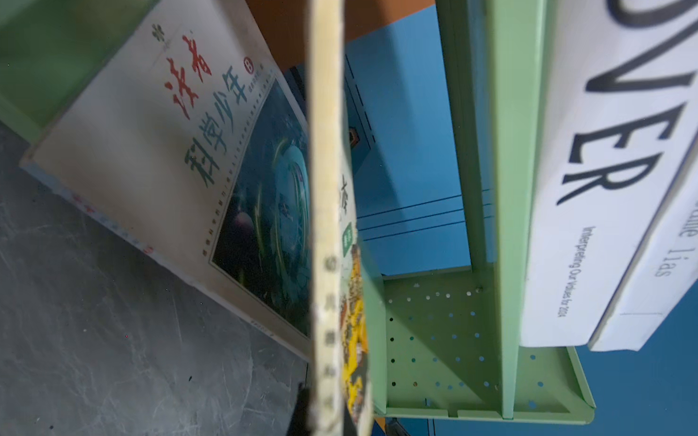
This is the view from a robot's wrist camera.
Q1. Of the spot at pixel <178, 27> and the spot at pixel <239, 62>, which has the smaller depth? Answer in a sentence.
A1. The spot at pixel <178, 27> is closest.

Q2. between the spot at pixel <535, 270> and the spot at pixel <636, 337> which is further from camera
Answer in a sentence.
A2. It's the spot at pixel <636, 337>.

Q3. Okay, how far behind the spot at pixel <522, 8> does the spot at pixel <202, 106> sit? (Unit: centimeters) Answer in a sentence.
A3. That's about 10.2 cm.

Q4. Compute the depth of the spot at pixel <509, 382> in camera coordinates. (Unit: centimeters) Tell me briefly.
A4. Maybe 28.2 cm.

